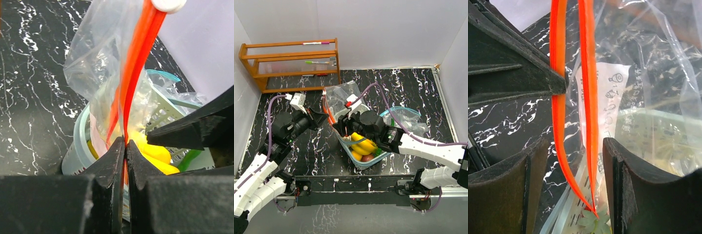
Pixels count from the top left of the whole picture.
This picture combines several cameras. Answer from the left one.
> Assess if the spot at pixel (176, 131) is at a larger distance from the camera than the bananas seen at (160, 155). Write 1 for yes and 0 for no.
0
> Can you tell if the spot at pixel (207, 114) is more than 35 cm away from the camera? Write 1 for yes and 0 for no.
0
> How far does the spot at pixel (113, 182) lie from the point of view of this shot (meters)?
Around 0.068 m.
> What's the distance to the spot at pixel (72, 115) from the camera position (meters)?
Around 0.436 m.
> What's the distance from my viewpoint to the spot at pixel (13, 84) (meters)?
Around 0.402 m.
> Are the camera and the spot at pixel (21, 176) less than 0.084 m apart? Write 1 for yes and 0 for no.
1
